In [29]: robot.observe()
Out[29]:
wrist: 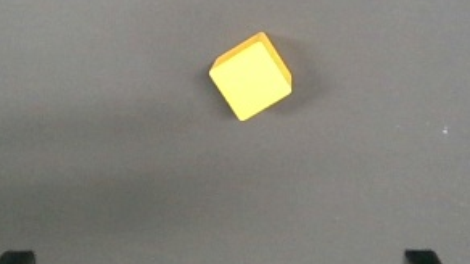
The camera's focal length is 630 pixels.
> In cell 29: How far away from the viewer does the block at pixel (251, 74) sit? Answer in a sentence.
The photo places the block at pixel (251, 74) at a depth of 51.2 cm.
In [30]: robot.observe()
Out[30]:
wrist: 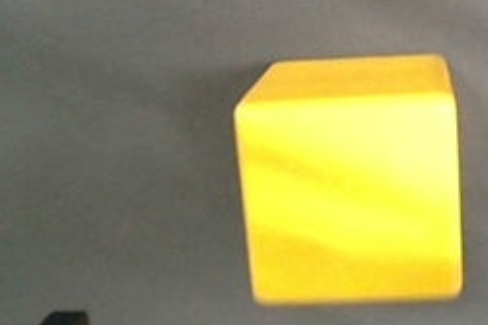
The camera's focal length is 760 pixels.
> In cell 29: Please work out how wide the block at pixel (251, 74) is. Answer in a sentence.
The width of the block at pixel (251, 74) is 5.7 cm.
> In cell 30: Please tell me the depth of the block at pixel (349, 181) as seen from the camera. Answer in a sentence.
The z-distance from the camera to the block at pixel (349, 181) is 17.9 cm.
